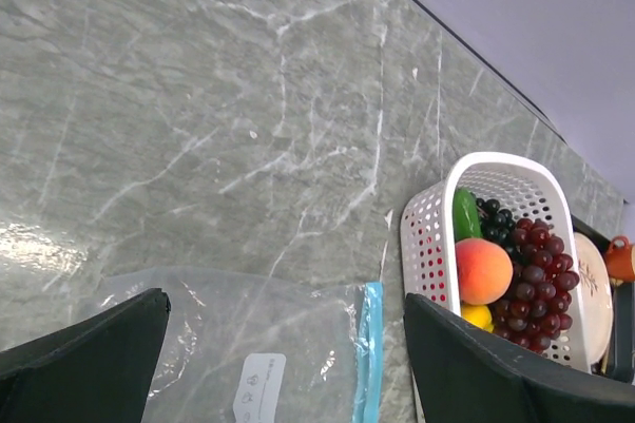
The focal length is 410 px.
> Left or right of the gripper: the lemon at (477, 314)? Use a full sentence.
To reach the lemon at (477, 314), the hand has to go right.
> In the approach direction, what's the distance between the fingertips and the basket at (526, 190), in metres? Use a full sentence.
Counting only the direction the gripper points, the basket at (526, 190) is ahead of the jaw tips by 0.289 metres.
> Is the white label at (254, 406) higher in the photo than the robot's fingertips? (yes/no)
No.
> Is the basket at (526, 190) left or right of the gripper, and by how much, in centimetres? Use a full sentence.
Compared with the fingertips, the basket at (526, 190) sits off to the side by 27.0 centimetres to the right.
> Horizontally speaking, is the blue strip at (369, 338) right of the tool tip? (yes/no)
yes
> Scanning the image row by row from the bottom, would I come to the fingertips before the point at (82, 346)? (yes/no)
No.
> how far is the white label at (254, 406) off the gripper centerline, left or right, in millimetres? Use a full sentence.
Compared with the fingertips, the white label at (254, 406) sits off to the side by 34 millimetres to the left.
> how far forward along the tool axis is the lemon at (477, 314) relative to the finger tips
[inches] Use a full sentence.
The forward offset of the lemon at (477, 314) from the gripper's fingertips along the approach axis is 5.6 inches.
